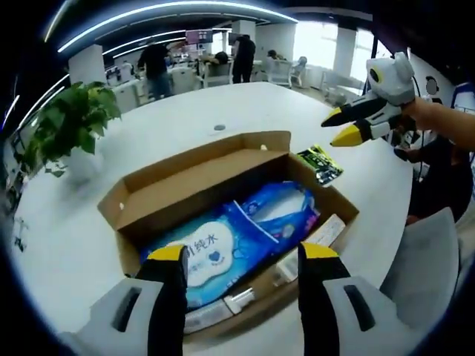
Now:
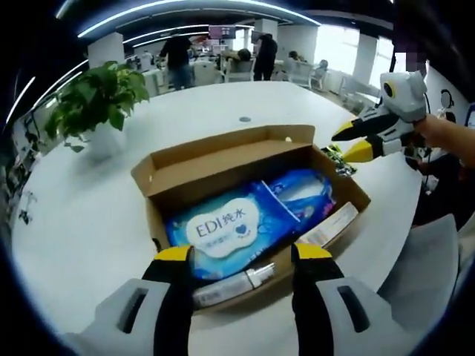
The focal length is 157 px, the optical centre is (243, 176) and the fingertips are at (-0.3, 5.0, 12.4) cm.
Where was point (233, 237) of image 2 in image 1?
[207, 265]
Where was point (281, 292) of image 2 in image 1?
[257, 321]
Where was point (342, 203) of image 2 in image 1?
[326, 216]
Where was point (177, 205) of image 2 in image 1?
[149, 233]
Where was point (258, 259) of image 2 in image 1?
[235, 287]
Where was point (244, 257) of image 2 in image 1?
[220, 285]
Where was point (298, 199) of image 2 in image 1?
[275, 218]
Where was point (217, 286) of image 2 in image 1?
[196, 314]
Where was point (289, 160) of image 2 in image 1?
[264, 172]
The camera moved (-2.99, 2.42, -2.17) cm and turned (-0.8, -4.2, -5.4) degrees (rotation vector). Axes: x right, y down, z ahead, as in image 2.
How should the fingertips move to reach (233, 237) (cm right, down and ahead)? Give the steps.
Same point in image 1: (207, 265)
Lens distortion: too large to triangulate
Estimated depth ~ 20.1 cm
Right of the camera ~ -1.3 cm
Down from the camera ~ 8.2 cm
Offset = (right, down, depth) - fingertips = (-1.3, 8.2, 20.1) - (-0.3, 5.0, 12.4) = (-1.0, 3.2, 7.7) cm
Between the fingers? no
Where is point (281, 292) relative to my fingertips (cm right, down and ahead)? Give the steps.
Same point in image 1: (257, 321)
Lens distortion: too large to triangulate
Estimated depth ~ 17.5 cm
Right of the camera ~ 5.5 cm
Down from the camera ~ 16.6 cm
Offset = (right, down, depth) - fingertips = (5.5, 16.6, 17.5) - (-0.3, 5.0, 12.4) = (5.8, 11.6, 5.1) cm
Between the fingers? no
